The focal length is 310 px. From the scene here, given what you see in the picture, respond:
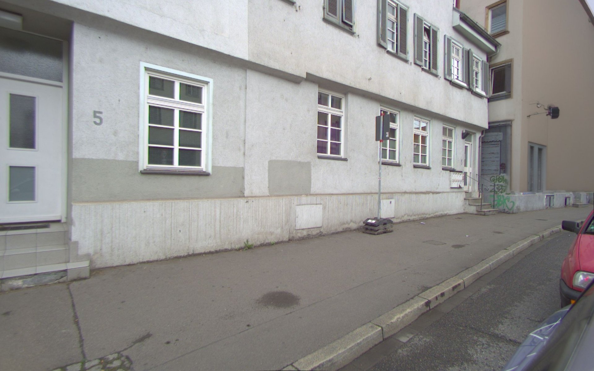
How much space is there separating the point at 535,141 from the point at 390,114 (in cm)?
946

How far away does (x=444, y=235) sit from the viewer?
7475mm

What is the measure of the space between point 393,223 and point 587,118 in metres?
16.6

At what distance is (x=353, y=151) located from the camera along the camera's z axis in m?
8.14

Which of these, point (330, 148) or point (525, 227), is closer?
point (330, 148)

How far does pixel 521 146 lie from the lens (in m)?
13.3

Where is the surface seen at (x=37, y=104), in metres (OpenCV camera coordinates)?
(-3.94, -1.14, 4.73)

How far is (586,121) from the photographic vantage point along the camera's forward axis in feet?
54.9

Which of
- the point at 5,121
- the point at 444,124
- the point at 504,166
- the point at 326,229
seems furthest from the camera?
the point at 504,166

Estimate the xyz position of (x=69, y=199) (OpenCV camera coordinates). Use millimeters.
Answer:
(-3303, 245, 4530)

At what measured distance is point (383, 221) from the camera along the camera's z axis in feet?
25.2

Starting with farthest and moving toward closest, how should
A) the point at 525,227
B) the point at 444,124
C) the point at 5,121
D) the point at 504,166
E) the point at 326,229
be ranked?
the point at 504,166 → the point at 444,124 → the point at 525,227 → the point at 326,229 → the point at 5,121

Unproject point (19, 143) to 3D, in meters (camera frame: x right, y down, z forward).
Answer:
(-4.79, -0.66, 5.39)

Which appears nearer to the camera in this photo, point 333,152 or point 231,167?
point 231,167

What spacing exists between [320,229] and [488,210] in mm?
8499

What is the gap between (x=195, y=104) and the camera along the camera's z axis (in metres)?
5.50

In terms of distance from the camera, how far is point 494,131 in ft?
45.8

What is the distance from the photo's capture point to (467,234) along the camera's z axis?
7.67 meters

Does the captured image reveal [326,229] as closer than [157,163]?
No

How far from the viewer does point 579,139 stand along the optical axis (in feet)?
53.9

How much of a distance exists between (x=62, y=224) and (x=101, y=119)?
1.69m

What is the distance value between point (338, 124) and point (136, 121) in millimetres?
5035

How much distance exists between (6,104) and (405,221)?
9.79 meters
